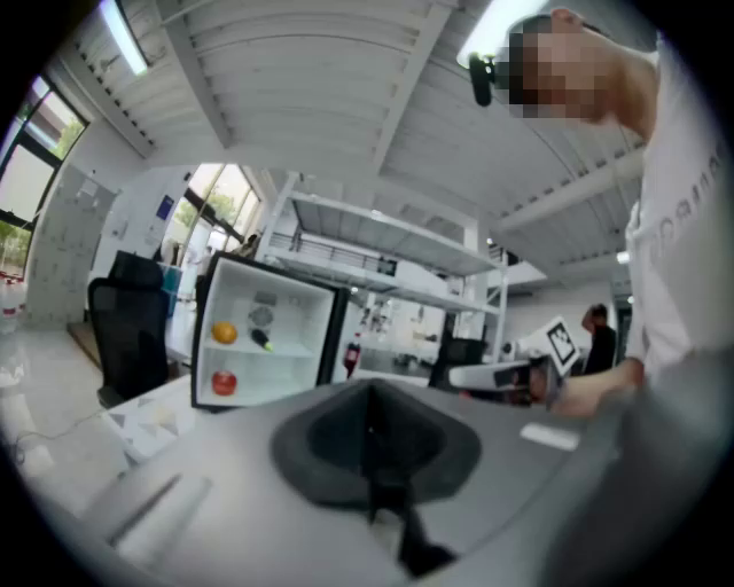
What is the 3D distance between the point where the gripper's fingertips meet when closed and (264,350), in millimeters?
505

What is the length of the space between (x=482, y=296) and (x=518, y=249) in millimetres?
1387

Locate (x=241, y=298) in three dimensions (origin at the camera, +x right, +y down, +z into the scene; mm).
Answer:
(-482, 20, 570)

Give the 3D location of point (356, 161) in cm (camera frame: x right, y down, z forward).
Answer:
(-13.9, -148.0, 165.2)

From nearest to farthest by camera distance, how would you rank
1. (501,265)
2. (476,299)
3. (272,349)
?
1. (272,349)
2. (501,265)
3. (476,299)

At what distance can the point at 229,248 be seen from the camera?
434.7 centimetres

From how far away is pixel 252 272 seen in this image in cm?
45.0

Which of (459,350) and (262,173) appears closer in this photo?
(459,350)

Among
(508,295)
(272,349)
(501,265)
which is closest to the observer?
(272,349)

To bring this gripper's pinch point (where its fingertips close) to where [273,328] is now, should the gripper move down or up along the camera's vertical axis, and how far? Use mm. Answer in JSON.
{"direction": "down", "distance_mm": 92}

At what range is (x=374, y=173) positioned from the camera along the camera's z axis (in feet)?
5.54

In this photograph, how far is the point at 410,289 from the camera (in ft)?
3.76

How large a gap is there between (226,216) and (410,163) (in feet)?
16.59

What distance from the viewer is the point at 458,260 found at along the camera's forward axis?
149.8cm

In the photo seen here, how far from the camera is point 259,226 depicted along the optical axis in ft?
17.06

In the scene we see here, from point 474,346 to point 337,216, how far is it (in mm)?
1236

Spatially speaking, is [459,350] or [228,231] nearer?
[459,350]

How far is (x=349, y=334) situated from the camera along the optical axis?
0.73 metres

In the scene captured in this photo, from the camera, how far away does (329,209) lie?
1.14 m

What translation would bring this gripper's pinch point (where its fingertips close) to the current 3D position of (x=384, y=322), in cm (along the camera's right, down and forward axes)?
(43.0, 74.2, 450.1)

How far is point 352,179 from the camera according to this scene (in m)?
1.69

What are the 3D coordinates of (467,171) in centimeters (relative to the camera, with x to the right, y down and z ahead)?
(109.6, -135.8, 153.1)

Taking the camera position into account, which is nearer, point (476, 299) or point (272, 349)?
point (272, 349)

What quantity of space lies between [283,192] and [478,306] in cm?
170.0

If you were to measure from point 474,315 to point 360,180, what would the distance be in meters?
1.93

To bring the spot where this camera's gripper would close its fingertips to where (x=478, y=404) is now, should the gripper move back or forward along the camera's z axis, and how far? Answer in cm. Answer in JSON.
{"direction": "back", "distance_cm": 4.9}

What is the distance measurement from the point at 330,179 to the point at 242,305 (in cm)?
171.8
